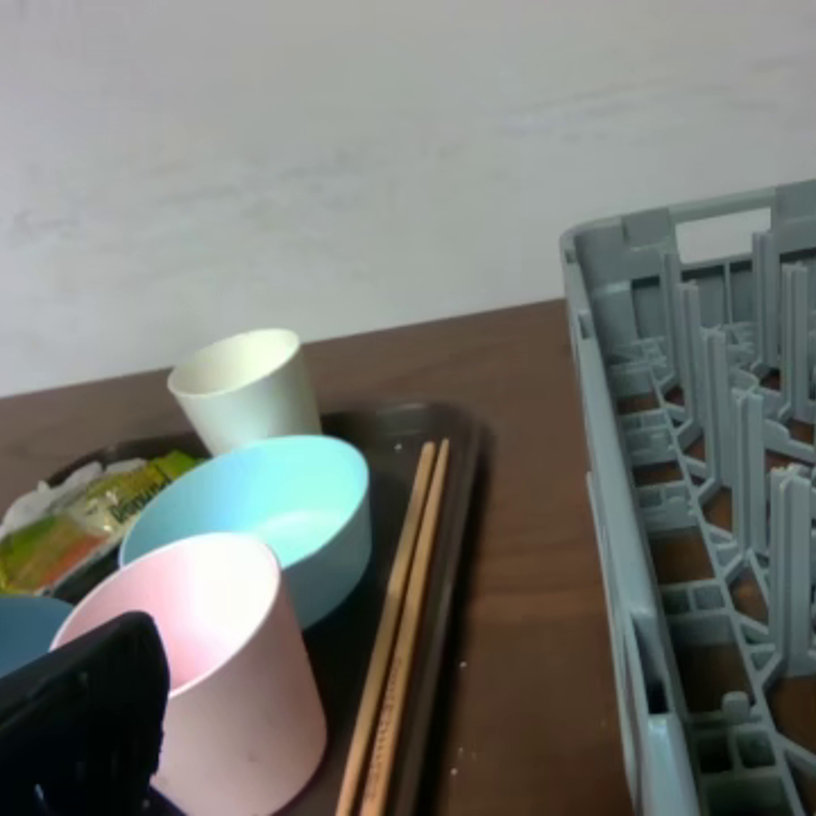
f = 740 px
How far off is the black tray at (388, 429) from the hand's fingertips?
A) 579 millimeters
B) 853 millimeters
C) 393 millimeters
C
How far must the fingertips go to be at the pink cup?
A) 312 millimeters
B) 175 millimeters
C) 98 millimeters
D) 55 millimeters
B
